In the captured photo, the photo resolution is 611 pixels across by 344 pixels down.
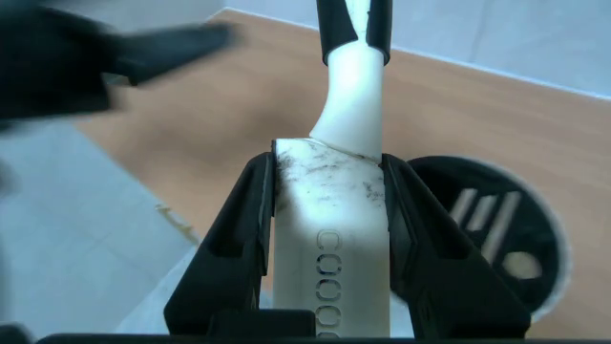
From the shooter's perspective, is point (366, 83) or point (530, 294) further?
point (530, 294)

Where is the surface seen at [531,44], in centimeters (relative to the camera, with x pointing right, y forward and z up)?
(40.7, 54.8, 22.9)

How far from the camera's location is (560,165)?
0.498m

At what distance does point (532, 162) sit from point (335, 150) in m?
0.530

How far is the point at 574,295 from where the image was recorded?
1.245 ft

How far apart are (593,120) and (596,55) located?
114 mm

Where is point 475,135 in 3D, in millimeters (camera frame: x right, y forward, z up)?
(319, 571, 70)

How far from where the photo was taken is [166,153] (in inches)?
26.22

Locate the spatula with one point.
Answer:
(333, 220)

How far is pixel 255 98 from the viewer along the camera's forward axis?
74.9 cm

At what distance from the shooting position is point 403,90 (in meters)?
0.689

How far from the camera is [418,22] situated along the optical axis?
25.68 inches

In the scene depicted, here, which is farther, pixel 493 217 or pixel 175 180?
pixel 175 180

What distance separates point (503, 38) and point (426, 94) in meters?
0.165

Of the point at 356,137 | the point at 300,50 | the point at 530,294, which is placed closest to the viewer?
the point at 356,137

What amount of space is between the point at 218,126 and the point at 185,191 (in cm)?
18.1

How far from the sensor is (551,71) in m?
0.558

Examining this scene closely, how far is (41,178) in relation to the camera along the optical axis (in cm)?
82.7
